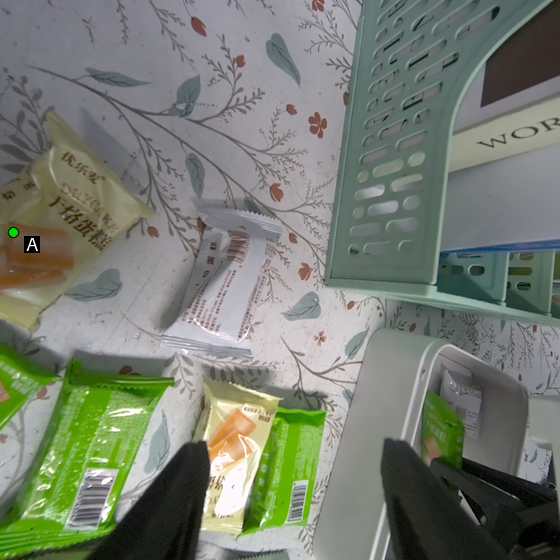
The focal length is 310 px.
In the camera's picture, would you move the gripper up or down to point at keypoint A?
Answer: Go up to aim at keypoint A.
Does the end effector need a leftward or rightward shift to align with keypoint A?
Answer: Left, as far as I can tell.
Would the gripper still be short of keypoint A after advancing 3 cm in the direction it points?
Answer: yes
